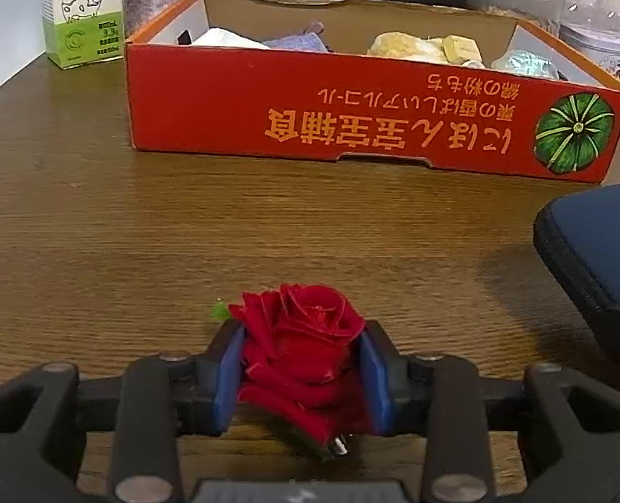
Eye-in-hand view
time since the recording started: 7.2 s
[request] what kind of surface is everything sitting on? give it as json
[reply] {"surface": "brown wooden tabletop"}
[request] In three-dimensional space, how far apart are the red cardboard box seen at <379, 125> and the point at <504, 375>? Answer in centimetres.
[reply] 17.2
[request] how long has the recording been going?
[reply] it's been going for 7.2 s.
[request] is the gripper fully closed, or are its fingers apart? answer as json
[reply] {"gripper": "partly open, with its fingers apart around a red flower"}
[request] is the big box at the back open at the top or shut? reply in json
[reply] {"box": "open"}
